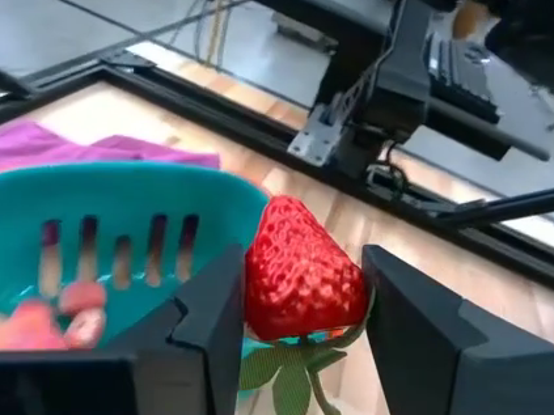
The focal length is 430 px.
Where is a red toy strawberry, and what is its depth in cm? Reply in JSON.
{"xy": [307, 297], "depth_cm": 9.6}
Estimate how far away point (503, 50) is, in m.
0.209
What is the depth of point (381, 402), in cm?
34.8
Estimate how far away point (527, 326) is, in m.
0.479
